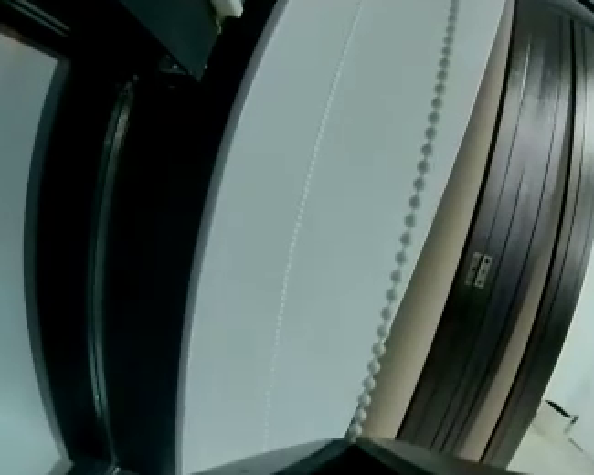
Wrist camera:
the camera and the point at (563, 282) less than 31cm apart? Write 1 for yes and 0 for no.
0
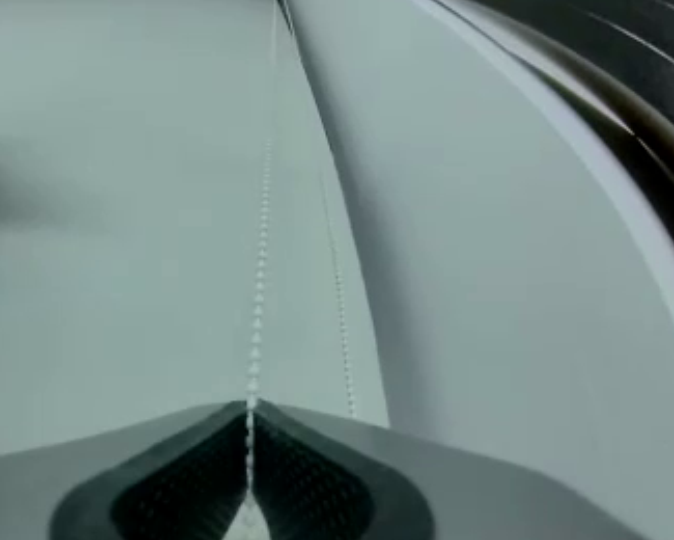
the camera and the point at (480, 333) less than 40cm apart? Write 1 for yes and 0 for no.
1
